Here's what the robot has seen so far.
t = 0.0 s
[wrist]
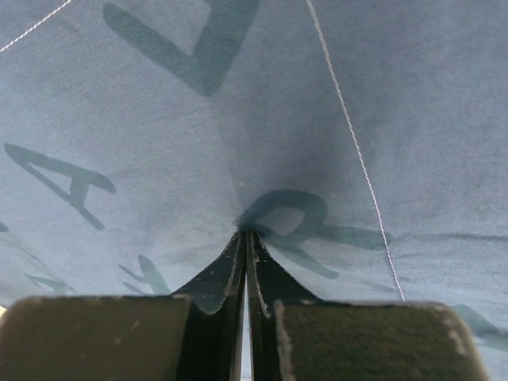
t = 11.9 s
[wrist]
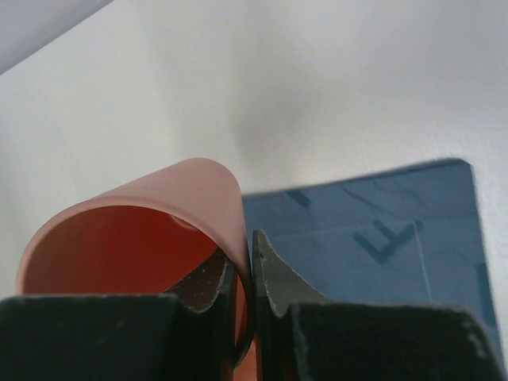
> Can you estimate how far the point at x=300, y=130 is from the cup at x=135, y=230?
~190 millimeters
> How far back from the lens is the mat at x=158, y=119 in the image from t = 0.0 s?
~110 millimeters
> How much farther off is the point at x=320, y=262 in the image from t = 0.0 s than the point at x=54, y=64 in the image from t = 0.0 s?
~36 millimeters
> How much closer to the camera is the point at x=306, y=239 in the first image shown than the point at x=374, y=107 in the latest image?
145 millimeters
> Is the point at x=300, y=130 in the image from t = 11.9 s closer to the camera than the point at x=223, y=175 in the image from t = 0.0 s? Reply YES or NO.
NO
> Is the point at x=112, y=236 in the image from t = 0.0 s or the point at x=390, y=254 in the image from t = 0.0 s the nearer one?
the point at x=390, y=254 in the image from t = 0.0 s
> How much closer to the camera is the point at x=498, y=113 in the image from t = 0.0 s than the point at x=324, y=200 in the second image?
231 millimeters
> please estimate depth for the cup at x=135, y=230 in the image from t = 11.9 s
~176 millimeters
